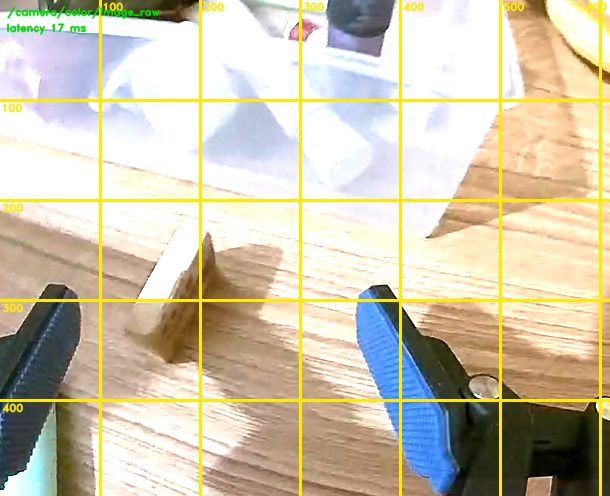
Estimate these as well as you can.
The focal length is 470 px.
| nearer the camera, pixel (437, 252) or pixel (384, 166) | pixel (384, 166) |
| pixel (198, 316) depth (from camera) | 152 mm |
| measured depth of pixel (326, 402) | 140 mm |
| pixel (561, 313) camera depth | 158 mm |
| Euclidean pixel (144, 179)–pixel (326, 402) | 112 mm |
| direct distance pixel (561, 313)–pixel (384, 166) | 91 mm |
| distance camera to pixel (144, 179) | 181 mm |
